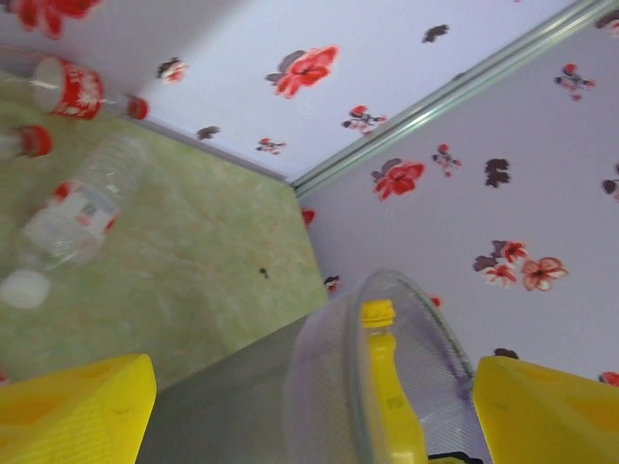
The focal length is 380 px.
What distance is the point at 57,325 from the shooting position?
1.169 feet

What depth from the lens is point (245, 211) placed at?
68.9cm

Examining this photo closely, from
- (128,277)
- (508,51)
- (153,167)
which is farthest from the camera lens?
(508,51)

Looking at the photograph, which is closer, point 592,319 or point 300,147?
point 592,319

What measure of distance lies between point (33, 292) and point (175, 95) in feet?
1.17

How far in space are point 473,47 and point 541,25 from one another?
12.5 cm

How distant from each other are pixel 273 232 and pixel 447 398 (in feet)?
1.45

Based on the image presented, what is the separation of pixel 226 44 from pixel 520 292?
62.4 cm

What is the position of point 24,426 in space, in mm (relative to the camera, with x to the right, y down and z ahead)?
(-46, 31, 60)

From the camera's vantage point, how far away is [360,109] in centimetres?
74.1

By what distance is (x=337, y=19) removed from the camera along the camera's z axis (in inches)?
20.97

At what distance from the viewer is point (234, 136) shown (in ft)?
2.28

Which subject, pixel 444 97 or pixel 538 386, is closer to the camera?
pixel 538 386

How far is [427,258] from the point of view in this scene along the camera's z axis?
761 millimetres

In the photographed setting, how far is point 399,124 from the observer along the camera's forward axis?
2.630 feet

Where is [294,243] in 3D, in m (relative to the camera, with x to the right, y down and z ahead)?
(-0.031, 0.023, 0.779)

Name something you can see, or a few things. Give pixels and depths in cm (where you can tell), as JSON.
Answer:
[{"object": "clear bottle", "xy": [73, 218]}, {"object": "loose white cap", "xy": [24, 289], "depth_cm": 31.1}, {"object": "bin", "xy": [323, 387]}, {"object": "red-labelled bottle", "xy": [68, 88], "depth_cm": 41.8}]

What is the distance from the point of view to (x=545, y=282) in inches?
25.50
